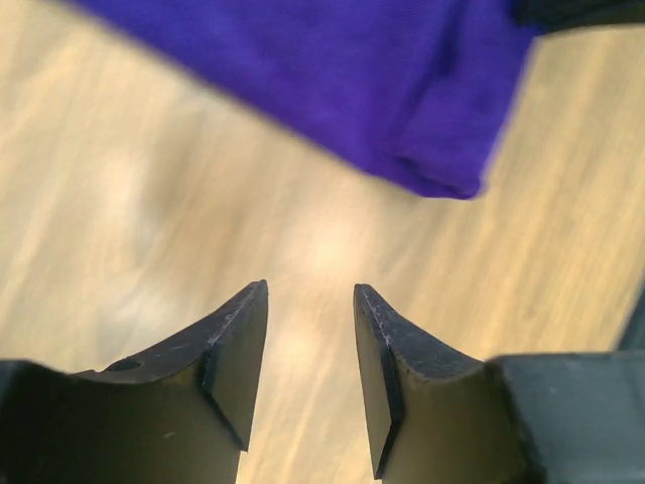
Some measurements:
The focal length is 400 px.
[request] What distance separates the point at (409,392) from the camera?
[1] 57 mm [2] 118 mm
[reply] 1
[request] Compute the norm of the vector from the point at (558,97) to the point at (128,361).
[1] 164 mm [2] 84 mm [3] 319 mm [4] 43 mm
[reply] 3
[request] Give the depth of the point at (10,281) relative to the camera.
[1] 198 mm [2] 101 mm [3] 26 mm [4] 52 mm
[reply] 1
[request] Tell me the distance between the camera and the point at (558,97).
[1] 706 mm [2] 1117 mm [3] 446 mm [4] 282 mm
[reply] 4
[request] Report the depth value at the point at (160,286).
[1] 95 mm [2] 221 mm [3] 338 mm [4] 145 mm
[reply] 2
